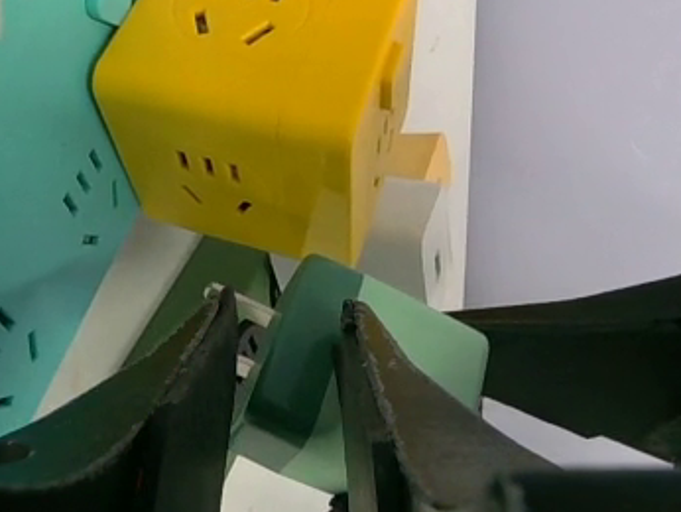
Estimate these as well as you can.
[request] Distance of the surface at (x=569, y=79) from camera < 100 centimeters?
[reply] Yes
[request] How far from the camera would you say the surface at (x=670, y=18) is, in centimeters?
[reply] 65.8 centimeters
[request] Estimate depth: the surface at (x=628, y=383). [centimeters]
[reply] 17.3 centimeters
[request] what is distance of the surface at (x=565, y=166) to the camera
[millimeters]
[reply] 730 millimeters
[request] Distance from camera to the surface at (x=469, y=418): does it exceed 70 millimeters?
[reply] Yes
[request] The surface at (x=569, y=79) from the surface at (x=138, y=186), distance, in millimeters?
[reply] 593 millimeters
